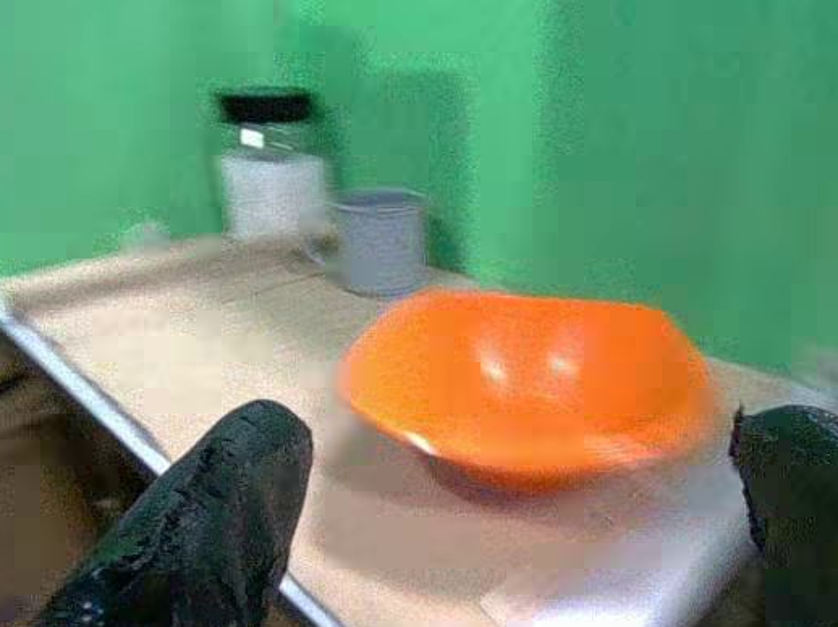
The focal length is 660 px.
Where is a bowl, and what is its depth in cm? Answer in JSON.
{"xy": [520, 388], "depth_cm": 41.1}
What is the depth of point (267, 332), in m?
0.518
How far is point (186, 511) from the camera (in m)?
0.067
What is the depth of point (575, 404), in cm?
39.6
